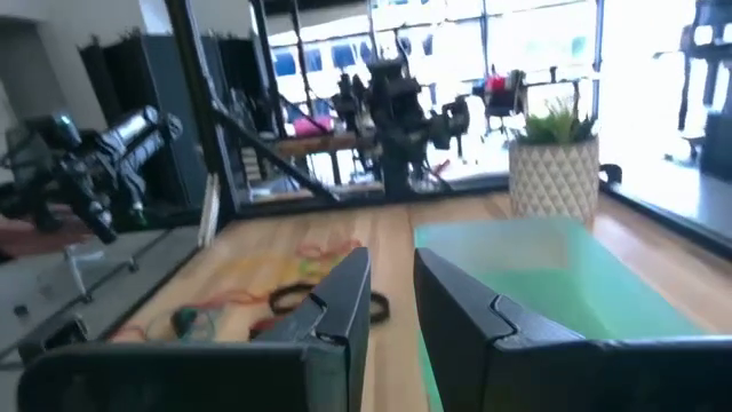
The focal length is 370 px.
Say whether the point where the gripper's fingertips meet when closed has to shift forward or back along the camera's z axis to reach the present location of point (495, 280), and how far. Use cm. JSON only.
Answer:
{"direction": "forward", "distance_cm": 33.8}

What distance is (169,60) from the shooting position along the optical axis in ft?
11.874

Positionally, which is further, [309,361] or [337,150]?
[337,150]

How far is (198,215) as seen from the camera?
849 mm

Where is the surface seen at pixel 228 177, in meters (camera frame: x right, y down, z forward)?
(-0.287, -0.054, 0.786)

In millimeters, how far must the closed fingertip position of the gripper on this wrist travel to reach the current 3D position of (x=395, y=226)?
550

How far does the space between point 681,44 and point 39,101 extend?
21.167 feet

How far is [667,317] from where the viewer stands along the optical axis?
349mm

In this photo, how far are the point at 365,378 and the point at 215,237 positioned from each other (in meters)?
0.500

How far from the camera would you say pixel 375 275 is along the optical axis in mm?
502

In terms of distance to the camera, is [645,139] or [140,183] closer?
[140,183]

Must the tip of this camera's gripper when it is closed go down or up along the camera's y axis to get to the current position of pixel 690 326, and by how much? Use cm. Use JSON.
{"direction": "down", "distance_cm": 9.3}

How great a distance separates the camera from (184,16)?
0.673 metres

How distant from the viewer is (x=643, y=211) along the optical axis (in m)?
0.555

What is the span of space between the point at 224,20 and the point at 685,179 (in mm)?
4507

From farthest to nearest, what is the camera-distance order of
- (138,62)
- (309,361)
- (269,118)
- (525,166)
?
1. (138,62)
2. (269,118)
3. (525,166)
4. (309,361)

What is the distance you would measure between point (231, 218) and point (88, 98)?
4292 mm

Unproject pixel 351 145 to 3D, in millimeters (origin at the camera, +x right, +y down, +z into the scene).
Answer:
(-59, -272, 1763)

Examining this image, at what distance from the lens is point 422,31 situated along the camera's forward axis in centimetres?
449.3

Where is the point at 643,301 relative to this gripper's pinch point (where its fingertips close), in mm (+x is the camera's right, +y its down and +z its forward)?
(273, 81, 265)

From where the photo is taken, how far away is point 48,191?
63.3 centimetres

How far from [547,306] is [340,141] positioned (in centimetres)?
147.0

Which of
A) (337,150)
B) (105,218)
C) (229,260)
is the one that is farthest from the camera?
(337,150)

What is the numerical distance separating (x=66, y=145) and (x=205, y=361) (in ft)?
2.746

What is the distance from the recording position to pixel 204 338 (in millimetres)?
413

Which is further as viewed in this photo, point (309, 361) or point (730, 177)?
point (730, 177)

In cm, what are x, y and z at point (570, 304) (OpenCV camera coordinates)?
(21.4, 10.5, 38.4)
